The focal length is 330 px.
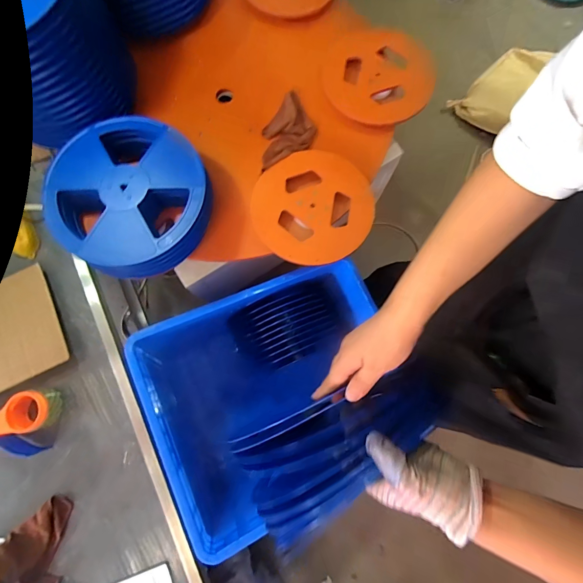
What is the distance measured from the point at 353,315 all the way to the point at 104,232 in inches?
24.20

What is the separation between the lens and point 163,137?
711 mm

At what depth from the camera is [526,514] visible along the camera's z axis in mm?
309

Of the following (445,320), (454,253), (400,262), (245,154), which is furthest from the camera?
(400,262)

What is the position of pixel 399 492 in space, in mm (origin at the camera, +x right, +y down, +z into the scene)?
(109, 204, 340)

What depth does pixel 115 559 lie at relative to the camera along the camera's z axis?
0.68 metres

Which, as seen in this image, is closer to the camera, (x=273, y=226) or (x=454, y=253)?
(x=454, y=253)

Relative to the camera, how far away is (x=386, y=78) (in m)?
0.84

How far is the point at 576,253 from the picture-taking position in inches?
9.45

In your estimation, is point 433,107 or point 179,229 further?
point 433,107

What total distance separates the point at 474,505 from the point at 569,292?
0.21 meters

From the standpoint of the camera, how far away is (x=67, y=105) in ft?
2.47

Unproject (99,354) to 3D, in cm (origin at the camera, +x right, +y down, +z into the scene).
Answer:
(-45.5, 14.9, 79.4)

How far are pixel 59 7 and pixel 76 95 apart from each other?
15.2cm

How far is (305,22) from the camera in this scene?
2.938 feet

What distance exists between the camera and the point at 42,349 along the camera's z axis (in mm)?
744

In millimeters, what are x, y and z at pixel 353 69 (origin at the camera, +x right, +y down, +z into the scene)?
(158, -564, 849)

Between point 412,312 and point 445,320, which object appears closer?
point 412,312

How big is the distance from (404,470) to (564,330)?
19.7cm

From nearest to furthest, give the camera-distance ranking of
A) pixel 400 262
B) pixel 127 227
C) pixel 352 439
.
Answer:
1. pixel 352 439
2. pixel 127 227
3. pixel 400 262

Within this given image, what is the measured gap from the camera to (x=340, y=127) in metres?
0.83

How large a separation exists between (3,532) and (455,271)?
1.00 m

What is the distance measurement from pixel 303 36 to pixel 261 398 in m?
1.03
